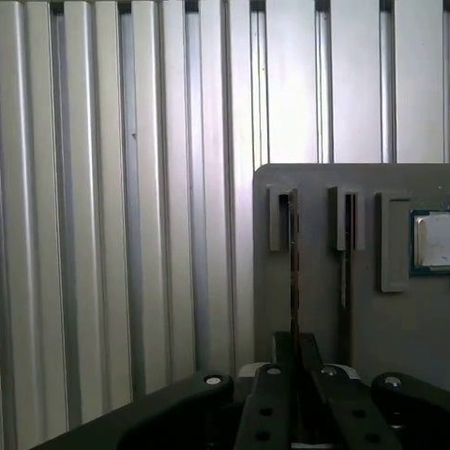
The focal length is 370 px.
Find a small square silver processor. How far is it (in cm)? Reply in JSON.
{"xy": [442, 246], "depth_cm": 20.8}
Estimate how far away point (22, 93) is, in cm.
21.7
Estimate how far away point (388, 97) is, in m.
0.222
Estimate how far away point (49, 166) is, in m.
0.219
